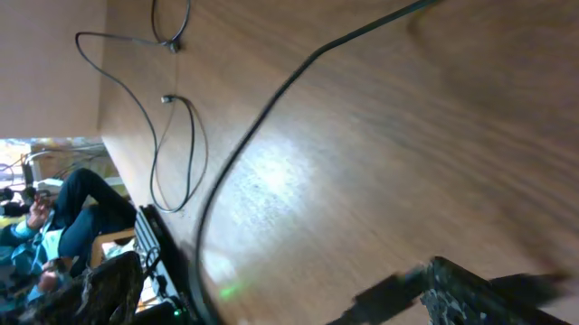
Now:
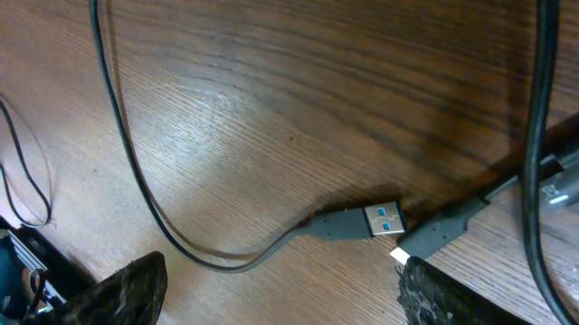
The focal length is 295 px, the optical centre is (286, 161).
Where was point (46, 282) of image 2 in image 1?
[160, 260]
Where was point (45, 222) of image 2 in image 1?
[175, 210]
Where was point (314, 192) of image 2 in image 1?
[504, 274]
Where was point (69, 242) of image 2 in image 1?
[185, 234]
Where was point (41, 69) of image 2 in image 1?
[245, 99]
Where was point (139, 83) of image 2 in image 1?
[346, 137]
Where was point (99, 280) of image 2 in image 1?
[203, 275]
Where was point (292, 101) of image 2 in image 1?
[510, 196]
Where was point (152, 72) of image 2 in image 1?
[365, 133]
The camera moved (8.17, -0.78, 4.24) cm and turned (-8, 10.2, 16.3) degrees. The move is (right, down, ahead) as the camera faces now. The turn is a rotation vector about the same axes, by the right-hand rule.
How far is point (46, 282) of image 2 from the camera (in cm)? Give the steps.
In image 1: (160, 260)
Lens distortion: small
With the camera's turn undone = (160, 260) rotated by (8, -10.2, -16.3) degrees = (130, 263)
Shift in x = 130 − 46 = 84 px
Pixels from centre = 130 − 286 = -156 px
Depth = (focal length × move right − pixels from centre × move ahead) / shift = (295 × 8.17 − (-156) × 4.24) / 84 = (2410.15 − (-661.44)) / 84 = 3071.59 / 84 = 36.6 cm
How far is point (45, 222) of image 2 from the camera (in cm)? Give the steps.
In image 1: (175, 210)
Lens distortion: small
With the camera's turn undone = (175, 210) rotated by (8, -10.2, -16.3) degrees = (128, 210)
Shift in x = 128 − 45 = 83 px
Pixels from centre = 128 − 286 = -158 px
Depth = (focal length × move right − pixels from centre × move ahead) / shift = (295 × 8.17 − (-158) × 4.24) / 83 = (2410.15 − (-669.92)) / 83 = 3080.07 / 83 = 37.1 cm
